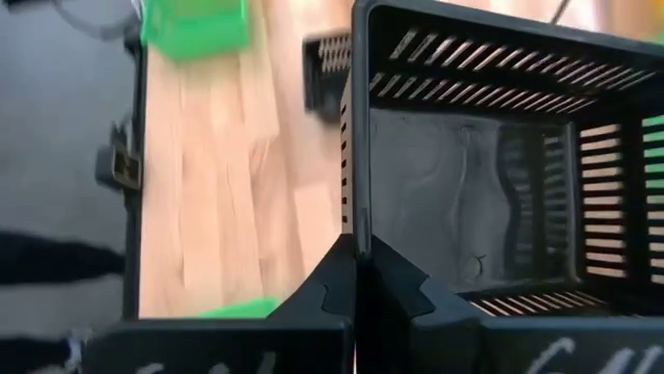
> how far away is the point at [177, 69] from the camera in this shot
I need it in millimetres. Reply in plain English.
Approximately 510 mm.
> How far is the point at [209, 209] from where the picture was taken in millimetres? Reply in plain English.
Around 417 mm.
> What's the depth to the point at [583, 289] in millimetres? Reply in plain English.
Somewhere near 204 mm.
